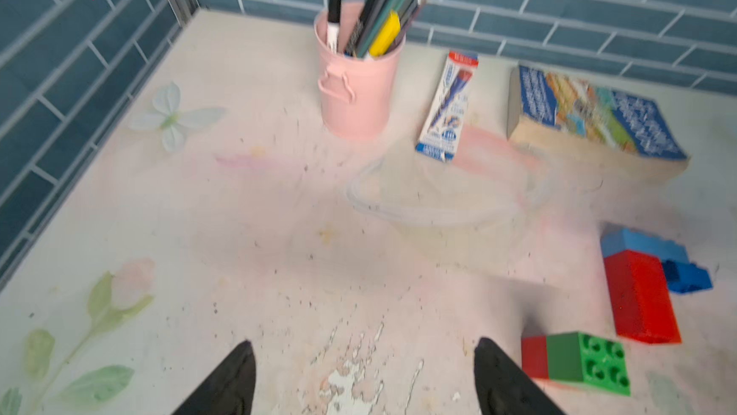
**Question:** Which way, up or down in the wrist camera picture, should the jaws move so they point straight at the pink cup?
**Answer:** up

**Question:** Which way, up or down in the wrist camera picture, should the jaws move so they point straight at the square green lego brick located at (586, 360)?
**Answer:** down

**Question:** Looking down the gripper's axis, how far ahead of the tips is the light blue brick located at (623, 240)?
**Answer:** 0.179m

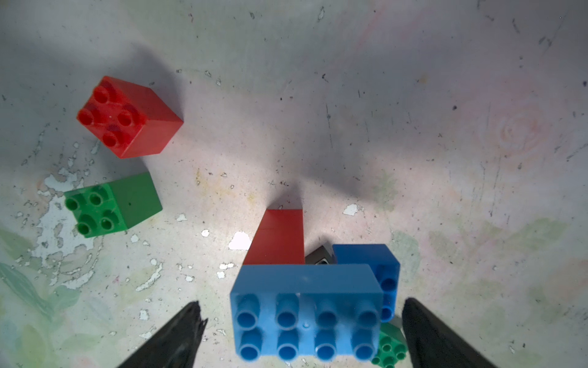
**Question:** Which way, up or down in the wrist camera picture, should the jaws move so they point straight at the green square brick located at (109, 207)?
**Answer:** up

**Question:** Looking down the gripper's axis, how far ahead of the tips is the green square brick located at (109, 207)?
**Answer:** 0.057m

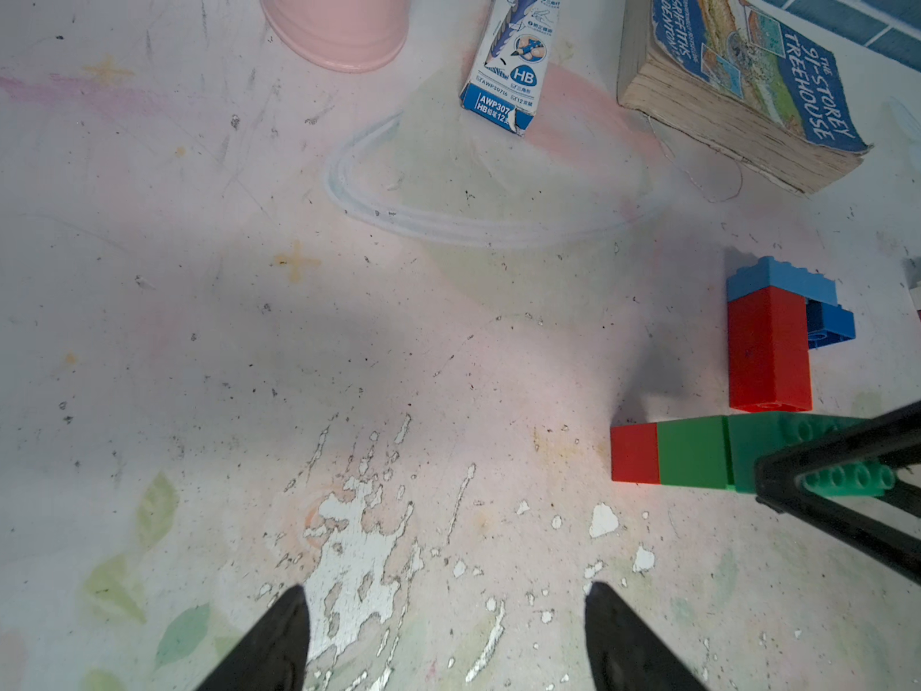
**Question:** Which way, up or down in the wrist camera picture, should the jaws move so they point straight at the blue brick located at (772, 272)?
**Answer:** up

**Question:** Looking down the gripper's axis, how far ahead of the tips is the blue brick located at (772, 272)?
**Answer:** 0.206m

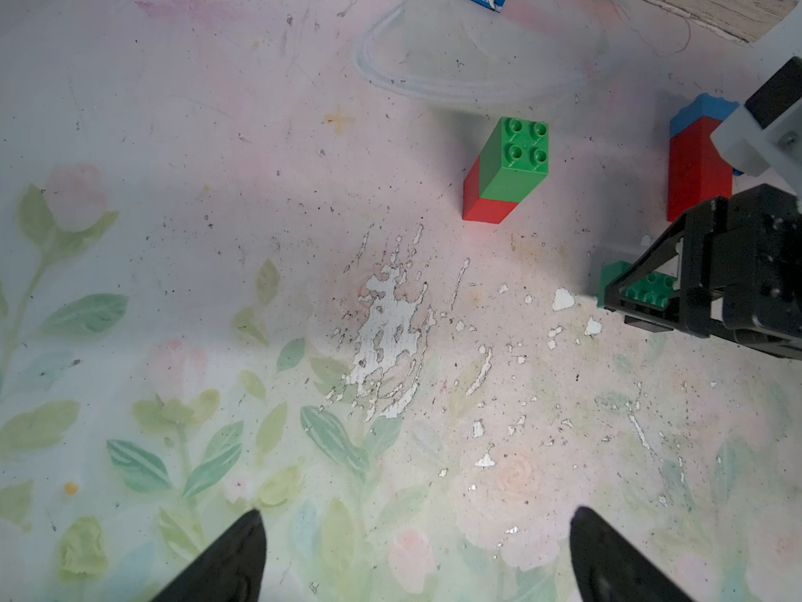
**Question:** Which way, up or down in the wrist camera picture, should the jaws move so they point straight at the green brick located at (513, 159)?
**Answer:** up

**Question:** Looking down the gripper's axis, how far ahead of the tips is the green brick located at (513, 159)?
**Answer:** 0.160m

